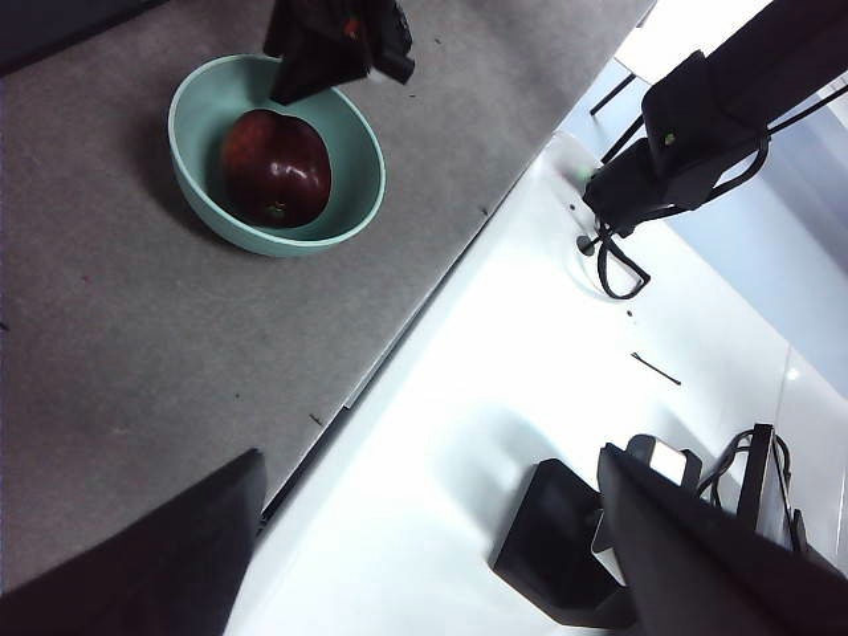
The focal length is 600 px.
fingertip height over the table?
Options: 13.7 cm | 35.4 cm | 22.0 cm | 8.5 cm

22.0 cm

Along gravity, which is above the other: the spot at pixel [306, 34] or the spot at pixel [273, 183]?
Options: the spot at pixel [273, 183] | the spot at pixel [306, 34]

the spot at pixel [306, 34]

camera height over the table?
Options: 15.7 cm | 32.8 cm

32.8 cm

